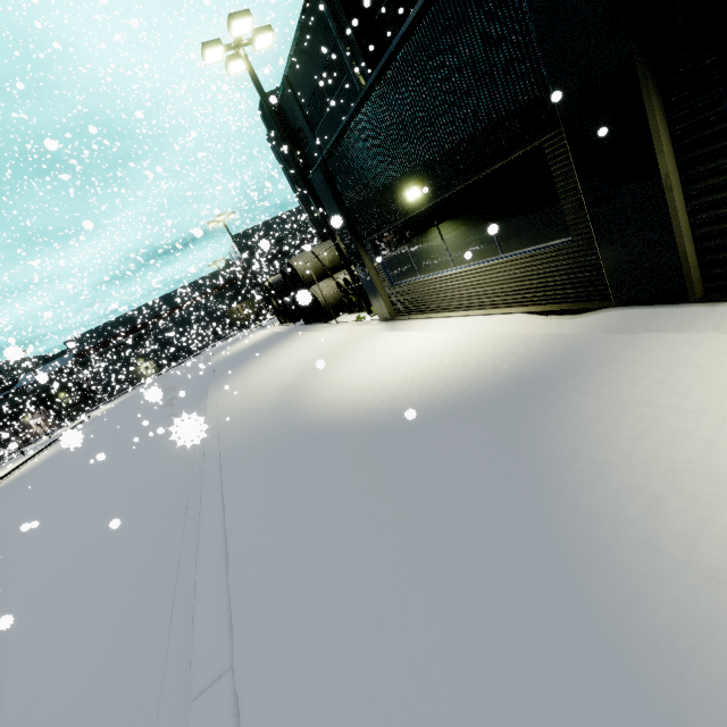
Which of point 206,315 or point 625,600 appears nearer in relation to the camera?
point 625,600

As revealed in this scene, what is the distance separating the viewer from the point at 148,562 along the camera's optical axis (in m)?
5.21

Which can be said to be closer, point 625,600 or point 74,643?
point 625,600

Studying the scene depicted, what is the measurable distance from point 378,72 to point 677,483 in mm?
7660

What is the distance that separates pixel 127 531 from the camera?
6617 mm

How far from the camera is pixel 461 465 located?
3490 mm

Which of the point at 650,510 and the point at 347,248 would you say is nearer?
the point at 650,510

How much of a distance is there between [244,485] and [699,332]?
5910 mm

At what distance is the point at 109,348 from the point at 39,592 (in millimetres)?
63575

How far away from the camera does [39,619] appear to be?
5.21 m

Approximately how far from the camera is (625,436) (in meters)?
2.86

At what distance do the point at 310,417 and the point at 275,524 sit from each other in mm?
2742

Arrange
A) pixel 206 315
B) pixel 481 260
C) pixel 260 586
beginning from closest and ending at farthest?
pixel 260 586 → pixel 481 260 → pixel 206 315

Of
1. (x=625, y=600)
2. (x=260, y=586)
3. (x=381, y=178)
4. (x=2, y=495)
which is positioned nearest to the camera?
(x=625, y=600)

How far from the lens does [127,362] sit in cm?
6075

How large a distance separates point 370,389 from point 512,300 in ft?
11.0

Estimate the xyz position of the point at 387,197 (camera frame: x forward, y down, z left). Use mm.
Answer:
(8852, -4052, -595)

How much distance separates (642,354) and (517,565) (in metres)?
2.70

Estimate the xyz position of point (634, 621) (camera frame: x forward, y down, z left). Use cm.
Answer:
(180, 128, -134)

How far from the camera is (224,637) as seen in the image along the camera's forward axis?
114 inches

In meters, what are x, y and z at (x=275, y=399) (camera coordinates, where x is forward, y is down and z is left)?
(9.08, 0.89, 2.20)

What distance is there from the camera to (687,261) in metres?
4.28

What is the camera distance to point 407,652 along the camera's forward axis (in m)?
2.18
